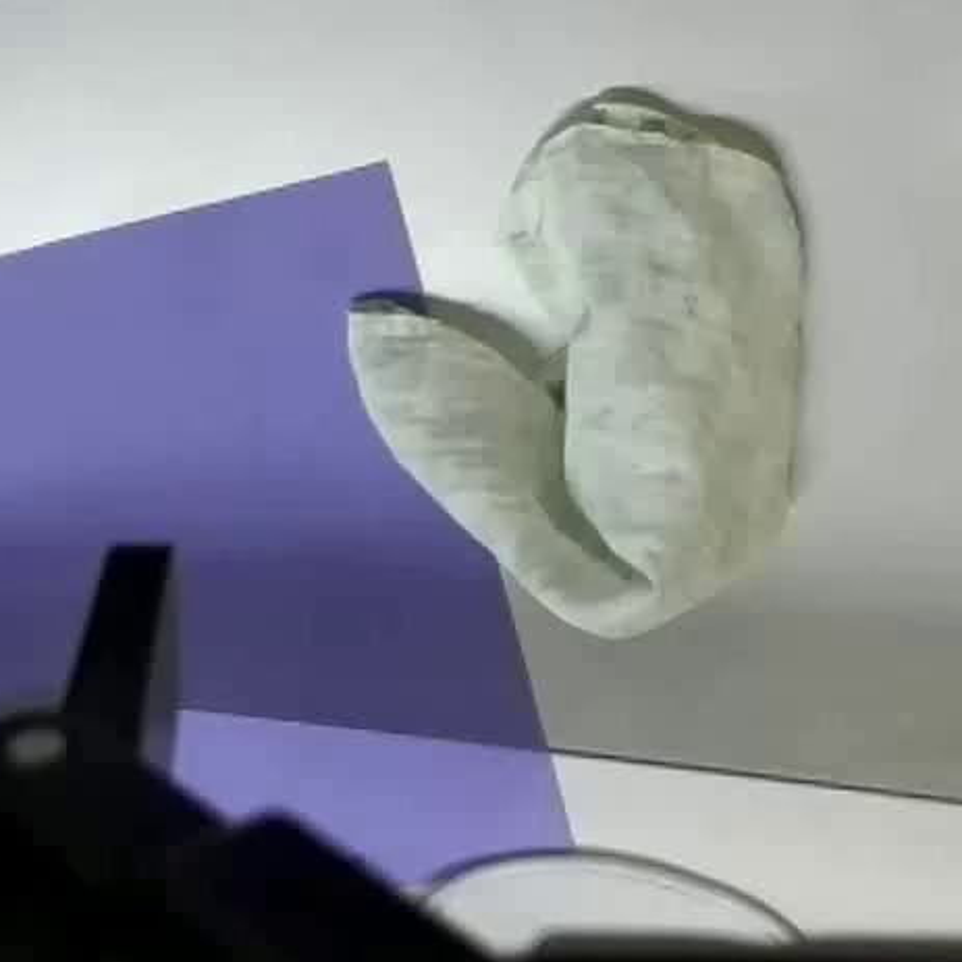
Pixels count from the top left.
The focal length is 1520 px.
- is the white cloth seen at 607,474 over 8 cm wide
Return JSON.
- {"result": true}
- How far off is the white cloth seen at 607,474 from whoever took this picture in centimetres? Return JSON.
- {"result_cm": 52.6}
